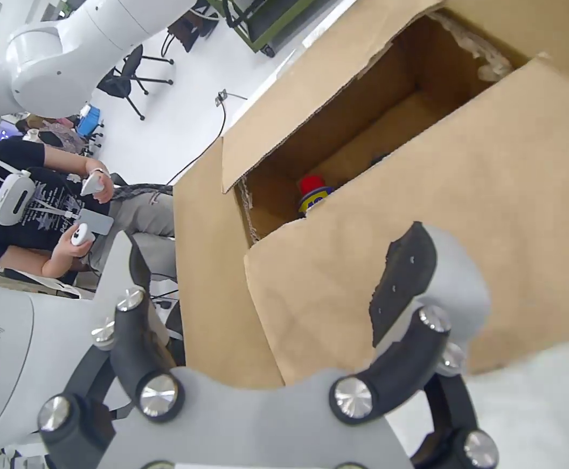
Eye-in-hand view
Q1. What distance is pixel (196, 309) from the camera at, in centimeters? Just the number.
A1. 27.9

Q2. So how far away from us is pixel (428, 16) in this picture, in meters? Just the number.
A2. 0.190

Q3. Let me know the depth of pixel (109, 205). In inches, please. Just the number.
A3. 34.7

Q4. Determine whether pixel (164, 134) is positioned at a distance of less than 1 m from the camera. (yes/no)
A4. No

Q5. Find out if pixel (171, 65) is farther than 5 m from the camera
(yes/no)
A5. No

